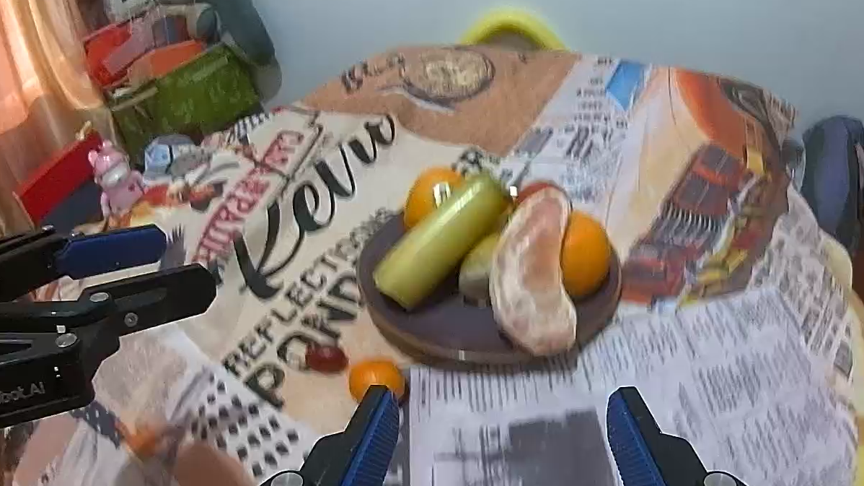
Q: How wide is the peeled pomelo segment at (534,310) from the gripper's point of view (inches)?
A: Probably around 1.7 inches.
